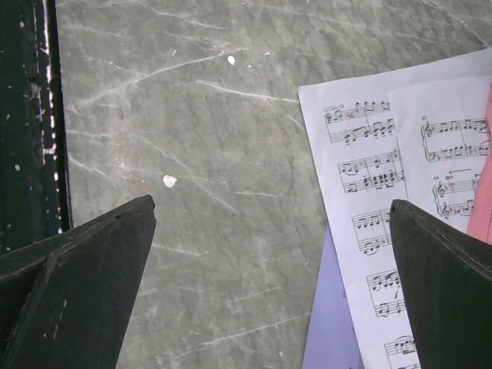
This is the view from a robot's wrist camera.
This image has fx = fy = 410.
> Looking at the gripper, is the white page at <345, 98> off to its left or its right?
Right.
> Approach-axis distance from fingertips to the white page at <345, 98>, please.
6.2 inches.
